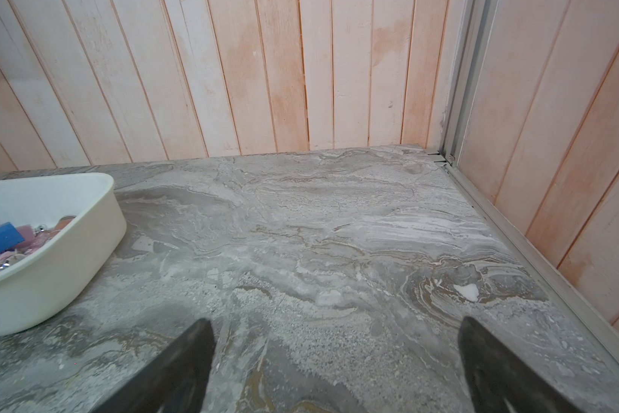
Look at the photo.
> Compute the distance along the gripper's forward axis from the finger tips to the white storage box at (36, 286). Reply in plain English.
About 88 mm.
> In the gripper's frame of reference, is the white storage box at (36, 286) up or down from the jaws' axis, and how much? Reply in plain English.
Shift 74 mm down.
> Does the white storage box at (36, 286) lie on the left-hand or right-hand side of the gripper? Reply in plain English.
Left, I think.
